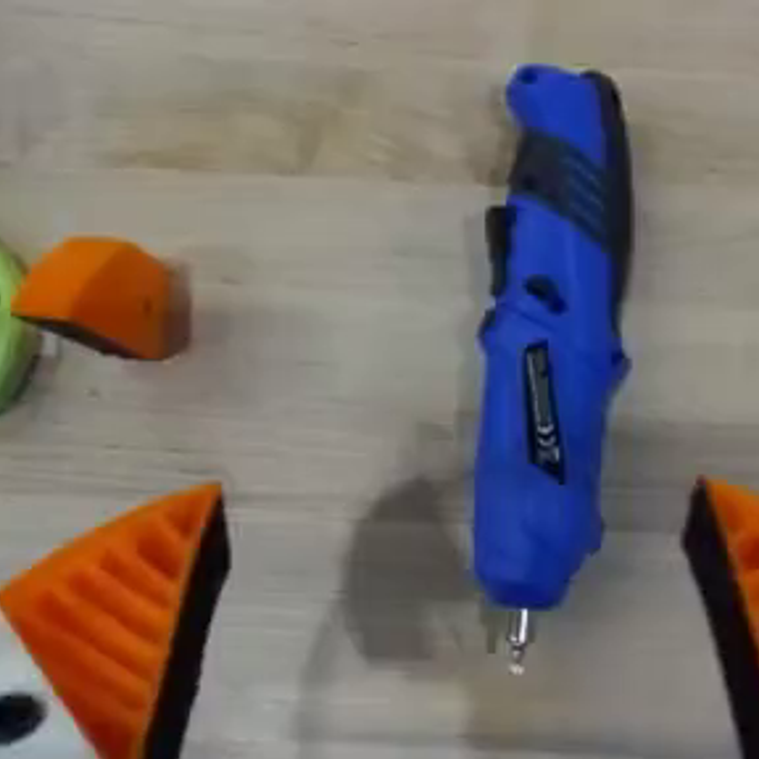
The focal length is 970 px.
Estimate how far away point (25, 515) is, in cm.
39.3
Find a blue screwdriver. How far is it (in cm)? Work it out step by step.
Position in the image: (549, 343)
Edges: (540, 611), (564, 68)
Size in the image = √((564 - 540)² + (611 - 68)²) = 544 px
Real size ≈ 20.2 cm
Depth = focal length × real size / size in the image = 970 × 20.2 / 544 = 36.0 cm
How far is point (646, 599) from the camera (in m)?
0.383
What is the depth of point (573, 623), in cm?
38.4
